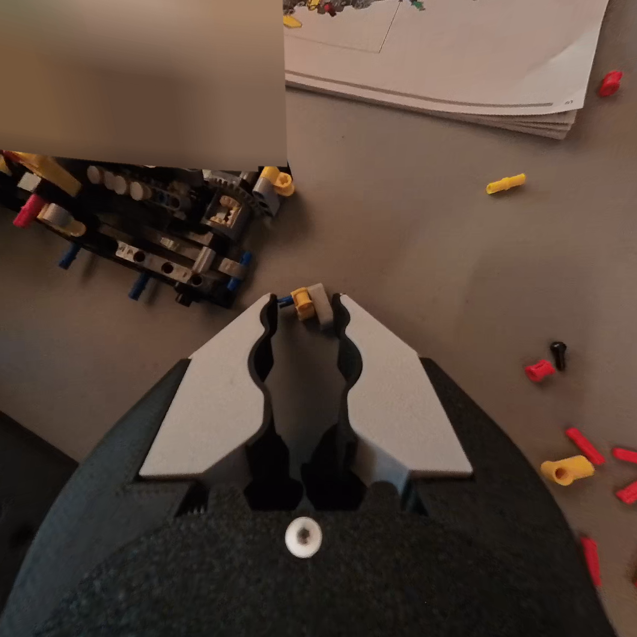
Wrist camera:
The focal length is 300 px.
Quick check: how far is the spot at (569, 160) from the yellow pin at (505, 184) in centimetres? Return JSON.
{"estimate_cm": 3.6}

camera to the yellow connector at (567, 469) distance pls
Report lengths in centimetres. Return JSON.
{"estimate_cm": 12.2}

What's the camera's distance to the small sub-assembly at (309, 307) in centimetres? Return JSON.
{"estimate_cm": 14.7}

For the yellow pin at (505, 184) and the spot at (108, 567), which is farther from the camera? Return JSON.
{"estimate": "yellow pin at (505, 184)"}

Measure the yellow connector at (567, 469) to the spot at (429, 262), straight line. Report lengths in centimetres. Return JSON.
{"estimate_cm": 10.4}

